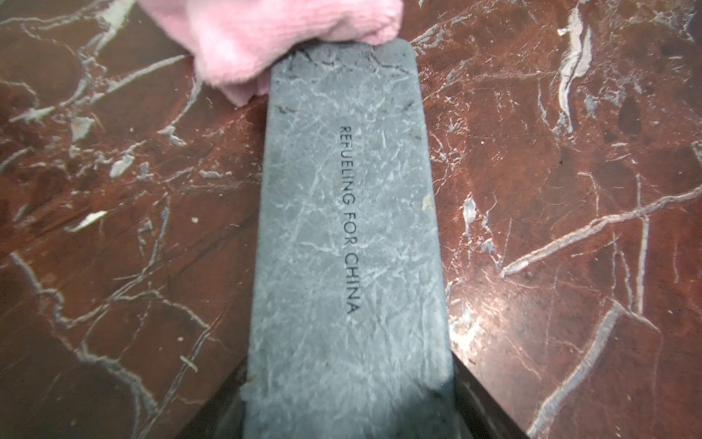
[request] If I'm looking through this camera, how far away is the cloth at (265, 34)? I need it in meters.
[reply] 0.101 m.
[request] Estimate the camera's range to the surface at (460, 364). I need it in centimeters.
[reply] 8.1 cm.
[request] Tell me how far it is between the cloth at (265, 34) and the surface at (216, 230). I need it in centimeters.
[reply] 8.4 cm.
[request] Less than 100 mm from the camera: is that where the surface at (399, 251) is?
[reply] Yes.
